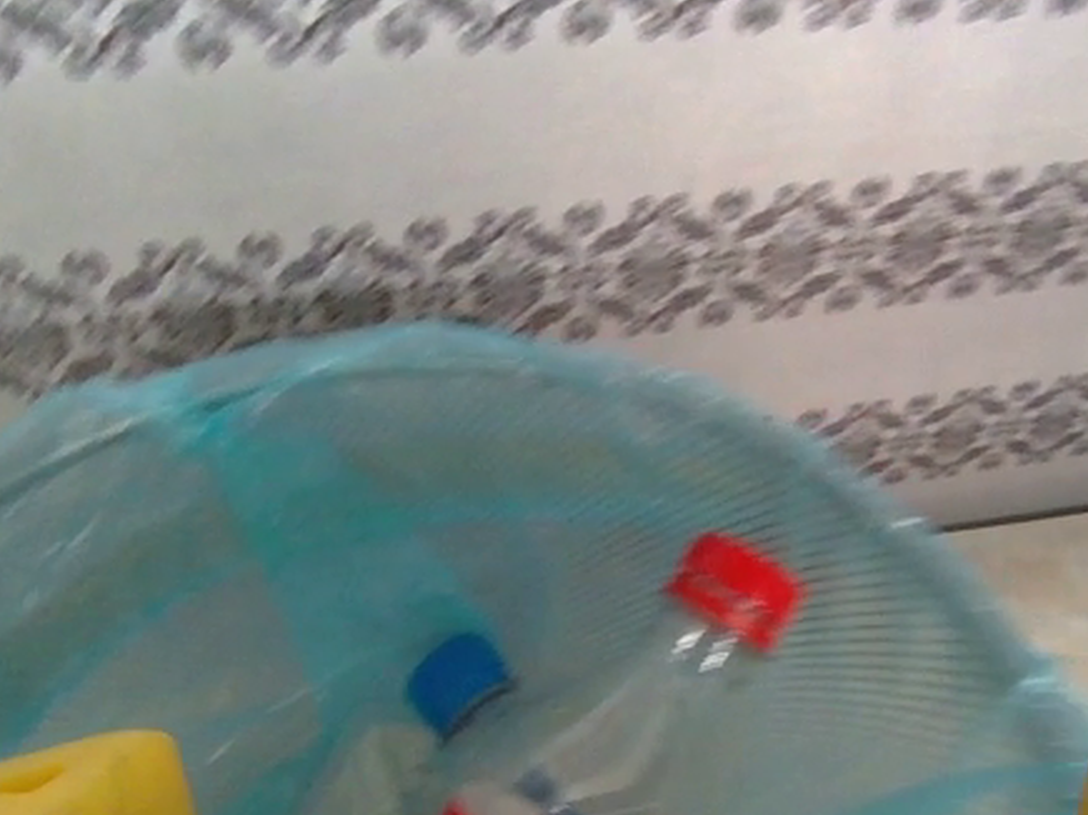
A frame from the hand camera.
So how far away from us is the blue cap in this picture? 30.4 cm, roughly.
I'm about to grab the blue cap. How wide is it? I'd put it at 3.1 cm.
